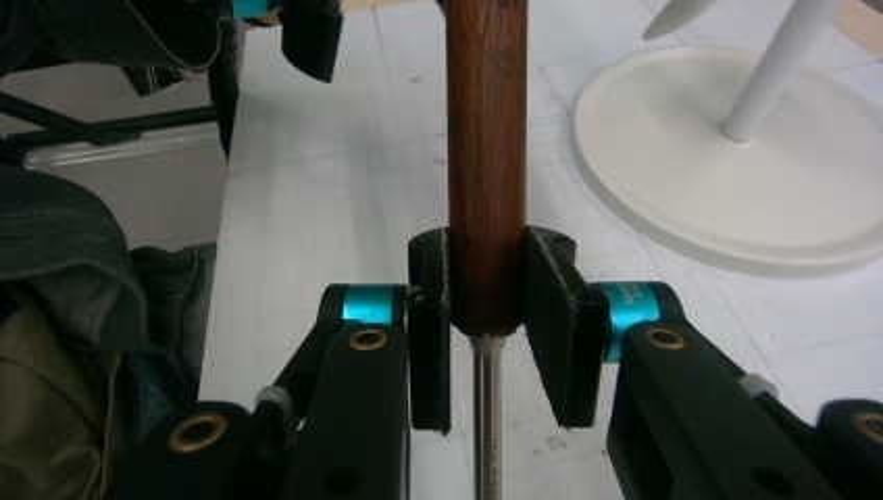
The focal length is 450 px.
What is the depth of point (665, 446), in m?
0.055
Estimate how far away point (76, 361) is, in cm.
27.5
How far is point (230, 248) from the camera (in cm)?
27.5
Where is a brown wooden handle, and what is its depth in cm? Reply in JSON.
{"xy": [486, 157], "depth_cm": 8.8}
